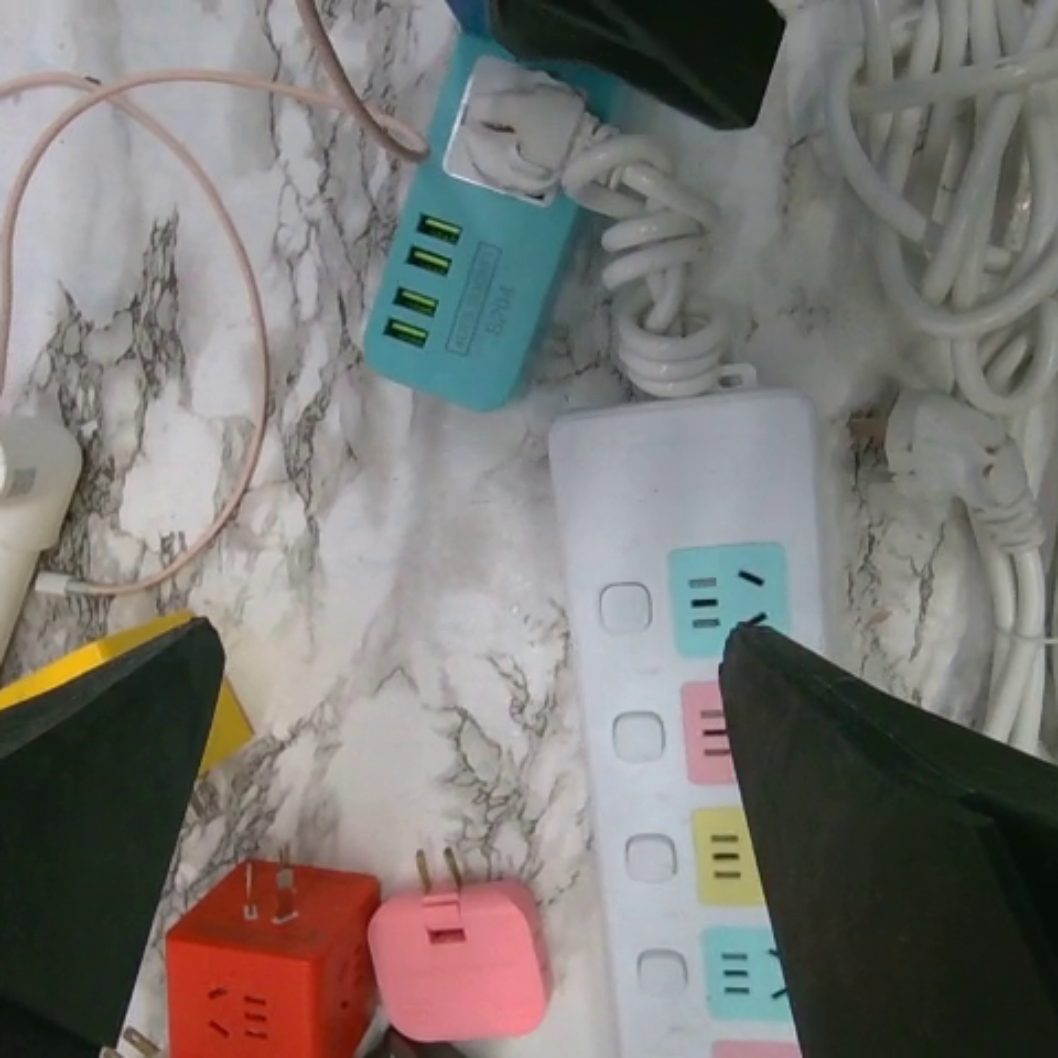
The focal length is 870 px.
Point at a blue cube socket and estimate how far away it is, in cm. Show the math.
Location: (477, 254)
Edge pixels: (405, 200), (567, 253)
Size in pixels = √((567 − 405)² + (253 − 200)²) = 170 px
Real size ≈ 5.0 cm
Distance = focal length × real size / size in pixels = 870 × 5.0 / 170 = 25.6 cm
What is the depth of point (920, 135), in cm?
26.0
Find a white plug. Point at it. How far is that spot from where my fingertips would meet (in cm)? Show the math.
Where the fingertips would meet: at (473, 648), depth ≈ 14.9 cm
White plug: at (948, 450), depth ≈ 24.9 cm
Ahead = object depth − fingertip depth = 24.9 − 14.9 = 10.0 cm
Right of the fingertips ≈ 13.4 cm
Down from the fingertips ≈ -4.5 cm
Distance = √(ahead² + right² + down²) = √(10.0² + 13.4² + (-4.5)²) = 17.3 cm
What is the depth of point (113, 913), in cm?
11.0
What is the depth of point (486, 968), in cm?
32.1
